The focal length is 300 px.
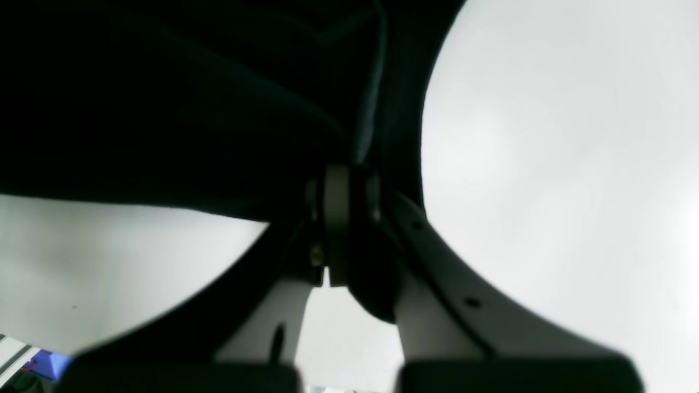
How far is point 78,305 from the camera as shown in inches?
7.03

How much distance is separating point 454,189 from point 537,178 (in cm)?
5.1

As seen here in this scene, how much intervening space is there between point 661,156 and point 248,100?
0.779ft

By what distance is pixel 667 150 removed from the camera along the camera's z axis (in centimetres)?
17.7

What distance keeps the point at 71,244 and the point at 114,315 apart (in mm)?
49

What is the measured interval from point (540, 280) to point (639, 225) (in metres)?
0.070

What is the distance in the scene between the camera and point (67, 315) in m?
0.180

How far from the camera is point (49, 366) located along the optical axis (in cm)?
31.3

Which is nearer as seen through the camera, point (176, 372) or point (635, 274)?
point (176, 372)

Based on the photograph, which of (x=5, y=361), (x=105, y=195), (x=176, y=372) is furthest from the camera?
(x=5, y=361)

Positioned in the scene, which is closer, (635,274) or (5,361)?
(635,274)

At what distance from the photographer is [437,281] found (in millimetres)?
63

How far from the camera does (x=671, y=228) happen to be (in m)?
0.189

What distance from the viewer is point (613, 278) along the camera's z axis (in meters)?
0.194

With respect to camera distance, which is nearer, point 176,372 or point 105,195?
point 176,372

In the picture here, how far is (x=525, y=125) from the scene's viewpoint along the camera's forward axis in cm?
16.9

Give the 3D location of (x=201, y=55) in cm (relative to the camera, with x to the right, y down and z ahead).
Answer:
(-6.4, -6.1, 12.8)

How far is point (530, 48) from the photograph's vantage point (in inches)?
6.30

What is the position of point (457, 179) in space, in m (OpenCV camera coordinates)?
(0.062, -0.010, 0.174)

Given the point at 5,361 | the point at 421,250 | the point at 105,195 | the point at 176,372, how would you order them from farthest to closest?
the point at 5,361
the point at 105,195
the point at 421,250
the point at 176,372

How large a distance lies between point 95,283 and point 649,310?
357mm

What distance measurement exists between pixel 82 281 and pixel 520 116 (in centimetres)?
27.2

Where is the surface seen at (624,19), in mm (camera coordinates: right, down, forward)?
(149, -96, 159)
